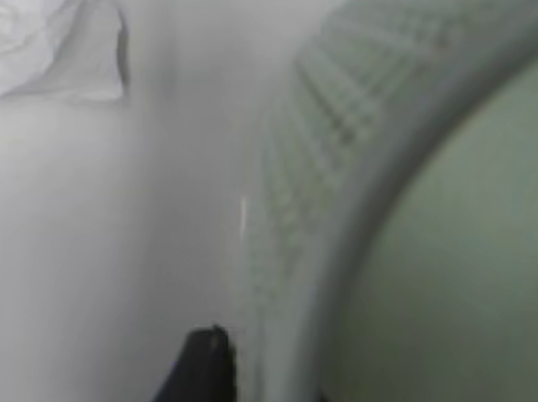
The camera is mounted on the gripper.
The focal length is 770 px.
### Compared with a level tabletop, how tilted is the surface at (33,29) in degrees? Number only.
58

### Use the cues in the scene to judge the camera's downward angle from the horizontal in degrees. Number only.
73

